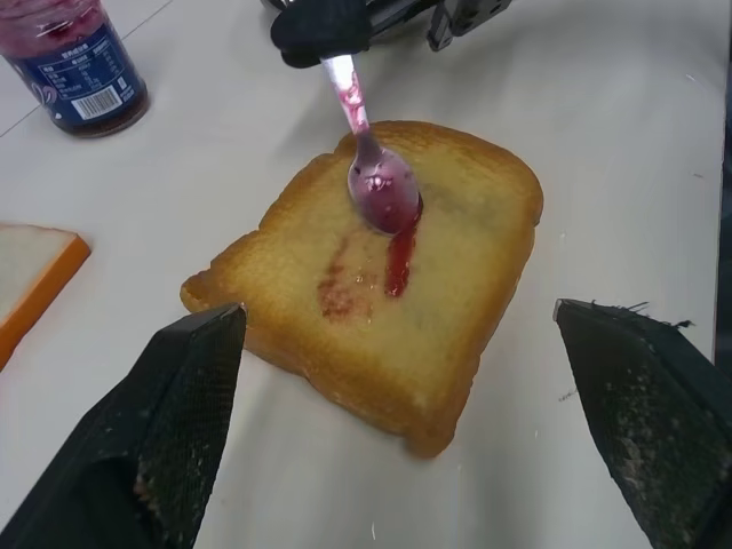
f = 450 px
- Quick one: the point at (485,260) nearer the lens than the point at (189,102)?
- yes
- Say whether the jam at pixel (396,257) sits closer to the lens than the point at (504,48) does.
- yes
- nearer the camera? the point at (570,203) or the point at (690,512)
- the point at (690,512)
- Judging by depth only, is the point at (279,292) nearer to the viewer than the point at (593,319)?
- no
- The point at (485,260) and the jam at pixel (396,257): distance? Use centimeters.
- 3.4 centimeters
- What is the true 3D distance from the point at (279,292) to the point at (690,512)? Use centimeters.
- 13.6 centimeters
